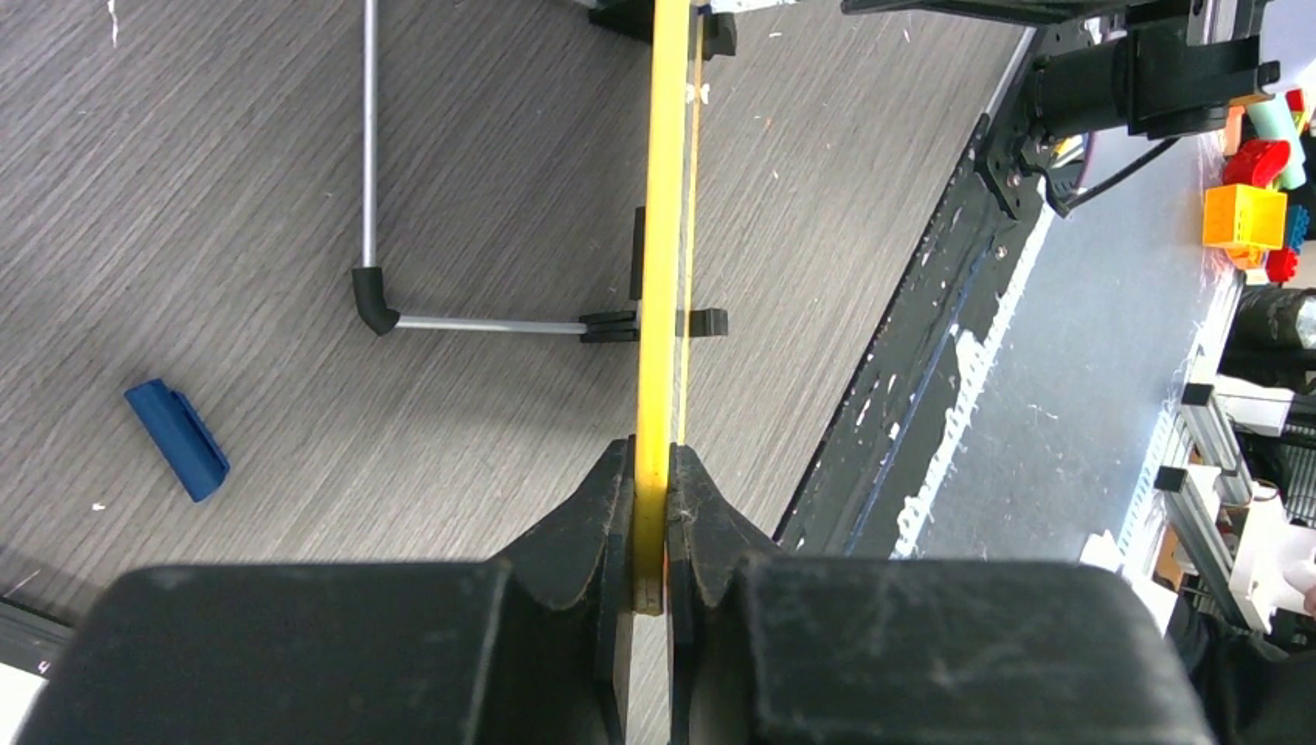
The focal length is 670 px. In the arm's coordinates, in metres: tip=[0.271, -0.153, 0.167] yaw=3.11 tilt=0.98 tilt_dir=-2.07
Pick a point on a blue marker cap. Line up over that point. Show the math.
Blue marker cap: at (177, 441)
Where the gripper would land: (439, 407)
Error right in the image ≈ -0.090 m
Error up in the image ≈ -0.006 m
Image right, in the arm's axes = (cos(yaw), sin(yaw)) = (cos(3.11), sin(3.11)) = (-1.000, 0.032)
Image up, in the arm's axes = (-sin(yaw), cos(yaw)) = (-0.032, -1.000)
Move = error right * image right + error up * image up = -0.090 * (-1.000, 0.032) + (-0.006) * (-0.032, -1.000) = (0.090, 0.003) m
Target = tip + move = (0.271, -0.153) + (0.090, 0.003) = (0.361, -0.150) m
Length of the move = sqrt(0.090^2 + 0.003^2) = 0.090 m
Lined up before the move (within 0.02 m)? 0.090 >= 0.02, so no
